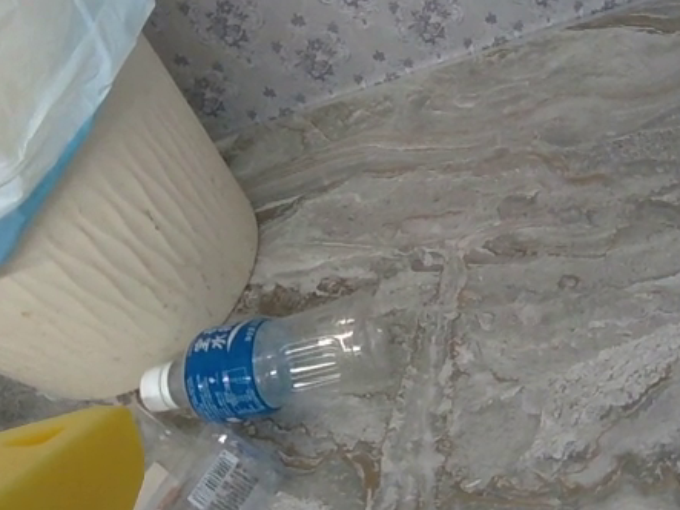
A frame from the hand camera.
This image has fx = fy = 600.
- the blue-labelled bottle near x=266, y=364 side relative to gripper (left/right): left
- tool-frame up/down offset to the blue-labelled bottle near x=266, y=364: 6.7 inches down
